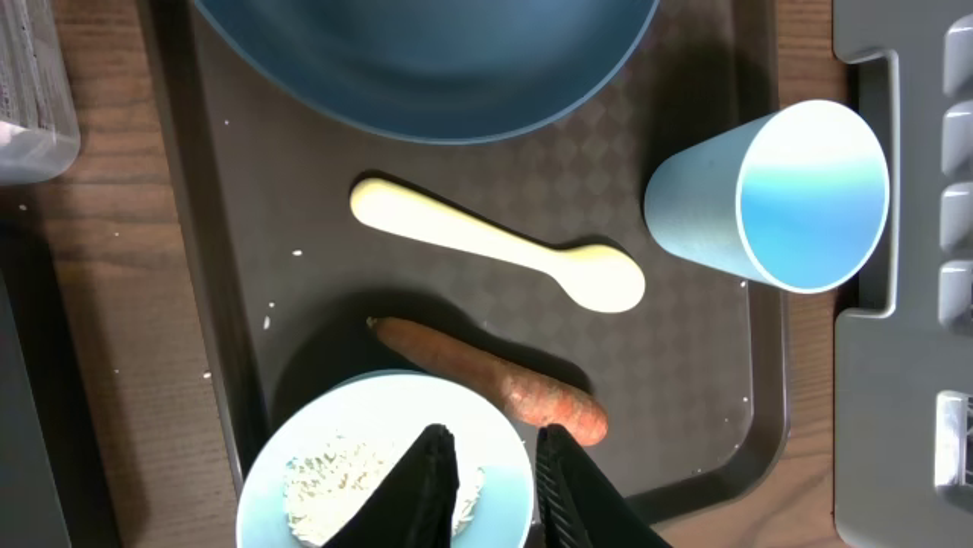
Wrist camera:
Q1. If a hook dragged the black tray at column 677, row 360 horizontally until it reached the nearer side edge of the picture, would it move left or right? Return JSON.
A1. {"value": "right"}

Q2. A puck slides from the black tray at column 677, row 360 horizontally toward the right border of the image. Will it go over the image's central vertical line? Return JSON.
A2. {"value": "no"}

